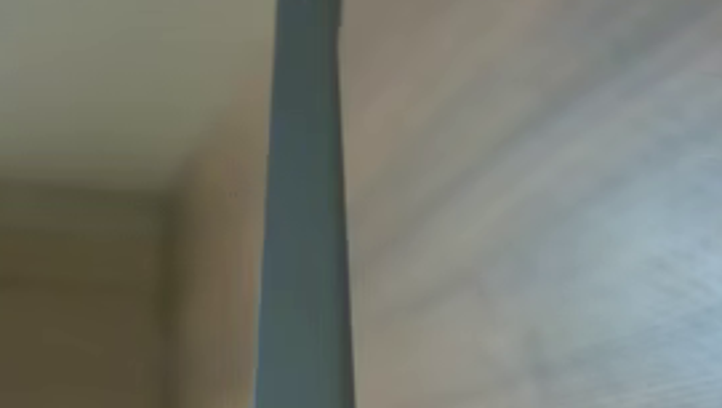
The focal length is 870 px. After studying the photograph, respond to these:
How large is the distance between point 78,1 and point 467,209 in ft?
1.229

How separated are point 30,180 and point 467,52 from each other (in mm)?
644

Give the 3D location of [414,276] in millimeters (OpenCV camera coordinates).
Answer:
(27, 38, 460)

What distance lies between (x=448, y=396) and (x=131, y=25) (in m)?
0.407

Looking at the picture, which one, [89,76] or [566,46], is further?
[89,76]

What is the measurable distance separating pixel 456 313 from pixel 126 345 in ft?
2.016

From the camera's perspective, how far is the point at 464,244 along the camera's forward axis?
41.9 cm

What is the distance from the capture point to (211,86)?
769mm

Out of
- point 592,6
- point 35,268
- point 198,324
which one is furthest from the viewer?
point 35,268

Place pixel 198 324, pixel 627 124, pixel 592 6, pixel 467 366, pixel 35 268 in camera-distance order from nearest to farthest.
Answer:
pixel 627 124 → pixel 592 6 → pixel 467 366 → pixel 198 324 → pixel 35 268

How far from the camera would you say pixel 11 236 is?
92.5 cm

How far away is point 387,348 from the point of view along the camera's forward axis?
0.482 meters

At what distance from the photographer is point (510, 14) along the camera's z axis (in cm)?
40.0

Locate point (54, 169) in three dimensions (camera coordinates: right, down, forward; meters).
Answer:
(-0.329, -0.037, 0.906)

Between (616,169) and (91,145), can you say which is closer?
(616,169)

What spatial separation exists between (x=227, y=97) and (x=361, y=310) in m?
0.342

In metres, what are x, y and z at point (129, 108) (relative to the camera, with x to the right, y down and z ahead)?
(-0.217, -0.090, 0.794)

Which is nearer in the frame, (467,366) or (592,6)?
(592,6)

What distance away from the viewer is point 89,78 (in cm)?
74.1

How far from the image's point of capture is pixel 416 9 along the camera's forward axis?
1.581ft

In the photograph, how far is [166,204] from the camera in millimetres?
986

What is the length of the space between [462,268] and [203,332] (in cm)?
44.1

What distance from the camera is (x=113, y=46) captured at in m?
0.695
